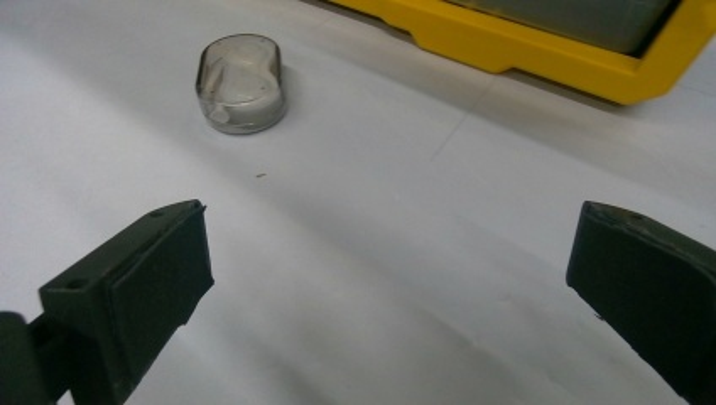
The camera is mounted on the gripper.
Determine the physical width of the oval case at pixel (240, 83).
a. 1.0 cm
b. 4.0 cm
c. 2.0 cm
b

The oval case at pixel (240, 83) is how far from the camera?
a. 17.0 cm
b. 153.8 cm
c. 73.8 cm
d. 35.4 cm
a

